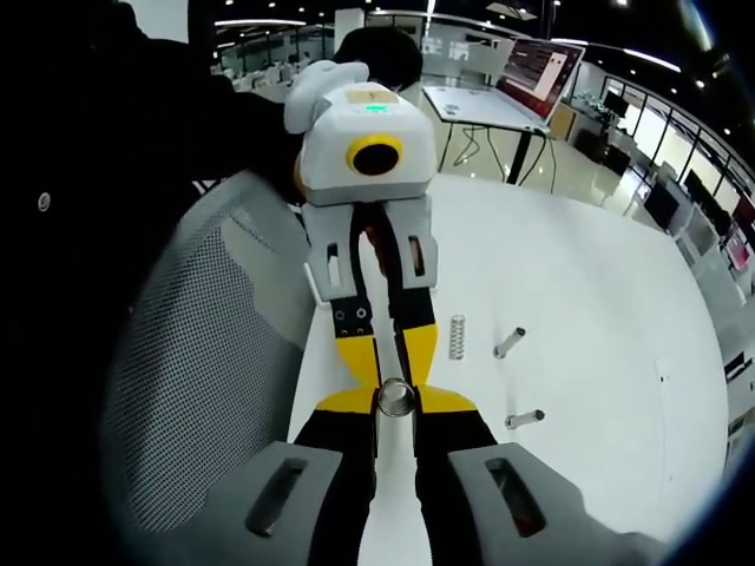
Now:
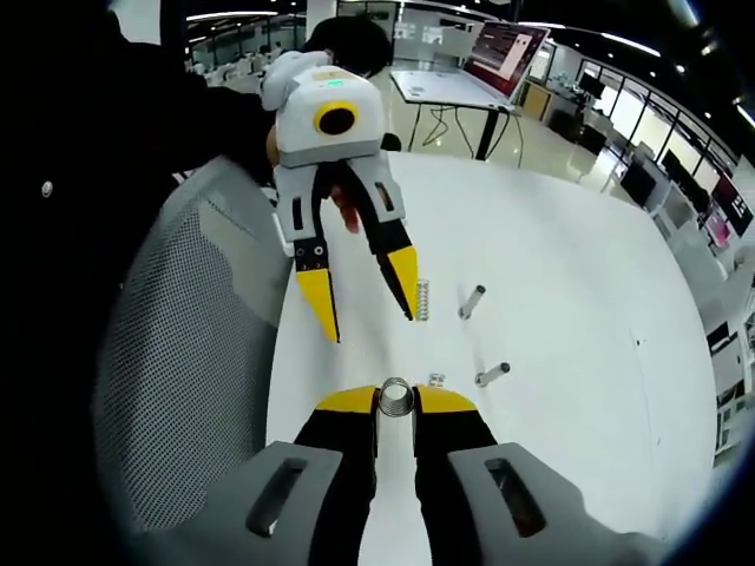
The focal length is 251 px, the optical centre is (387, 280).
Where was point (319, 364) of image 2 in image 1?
hidden
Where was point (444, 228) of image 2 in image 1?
[479, 256]
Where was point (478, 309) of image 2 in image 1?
[514, 349]
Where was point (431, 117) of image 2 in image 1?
[463, 136]
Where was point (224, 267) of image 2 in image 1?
[248, 286]
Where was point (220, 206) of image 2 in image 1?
[244, 223]
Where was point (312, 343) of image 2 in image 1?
[336, 373]
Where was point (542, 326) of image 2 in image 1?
[572, 363]
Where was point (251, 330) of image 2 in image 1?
[274, 351]
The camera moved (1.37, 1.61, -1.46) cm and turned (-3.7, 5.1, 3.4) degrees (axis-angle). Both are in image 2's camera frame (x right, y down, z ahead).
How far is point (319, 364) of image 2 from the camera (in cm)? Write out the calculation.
In image 1: hidden, so can't triangulate
Depth by eye ≈ 25.4 cm
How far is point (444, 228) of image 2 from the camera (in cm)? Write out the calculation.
In image 1: (479, 256)
Lens distortion: small
With the camera's turn undone = (479, 256) rotated by (3.7, -5.1, -3.4) degrees = (453, 236)
Parallax in x = 453 − 444 = 9 px, too small to triangulate
Depth by eye ≈ 38.4 cm
